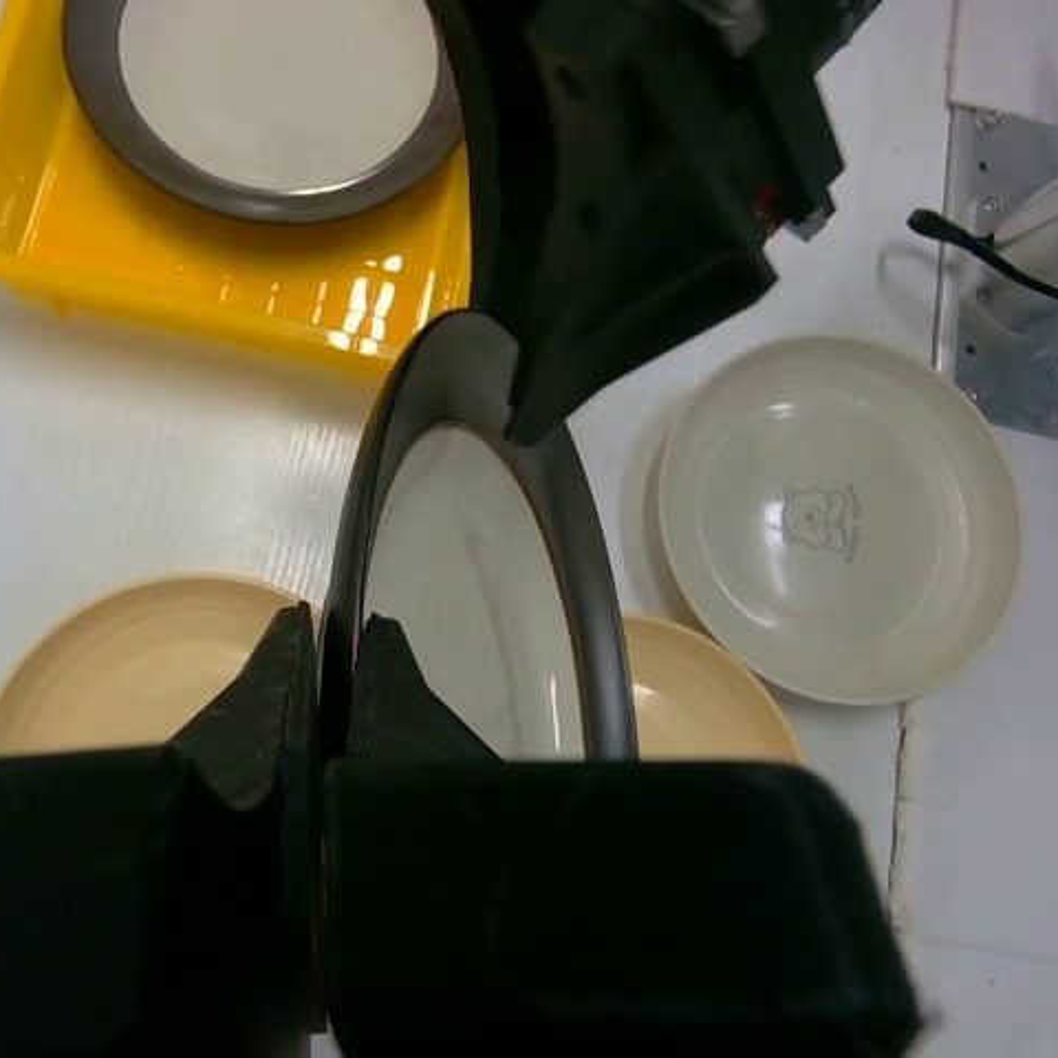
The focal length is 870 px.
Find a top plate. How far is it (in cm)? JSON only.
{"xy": [843, 516], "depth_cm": 47.7}
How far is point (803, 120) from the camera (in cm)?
18.5
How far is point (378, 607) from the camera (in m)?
0.180
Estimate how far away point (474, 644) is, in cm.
22.6
